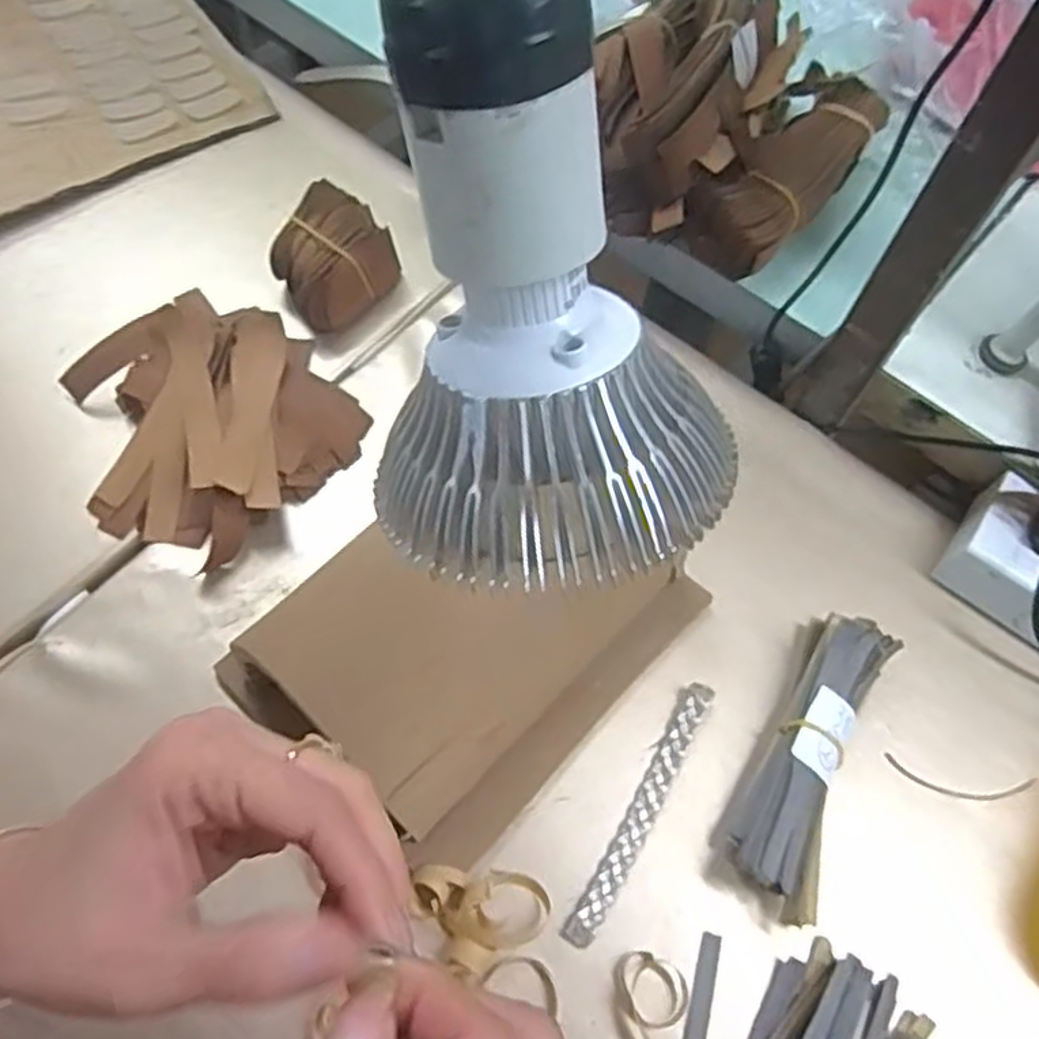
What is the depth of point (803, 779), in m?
0.402
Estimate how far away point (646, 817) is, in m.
0.412
